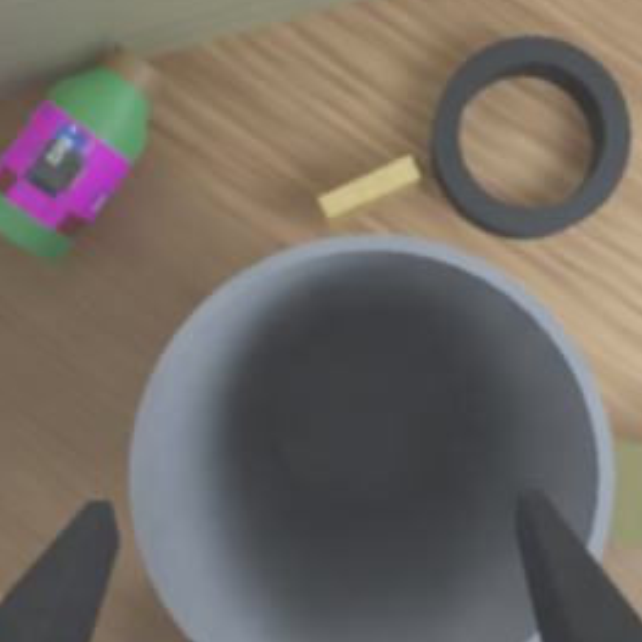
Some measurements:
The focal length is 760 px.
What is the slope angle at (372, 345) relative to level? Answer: approximately 0 degrees
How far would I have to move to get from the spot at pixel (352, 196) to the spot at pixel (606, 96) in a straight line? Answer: approximately 142 mm
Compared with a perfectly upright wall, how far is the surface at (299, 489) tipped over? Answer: approximately 5 degrees
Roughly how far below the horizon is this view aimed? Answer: approximately 87 degrees
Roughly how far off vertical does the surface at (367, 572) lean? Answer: approximately 3 degrees
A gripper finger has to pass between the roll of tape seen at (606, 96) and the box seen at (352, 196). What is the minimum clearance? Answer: approximately 12 mm
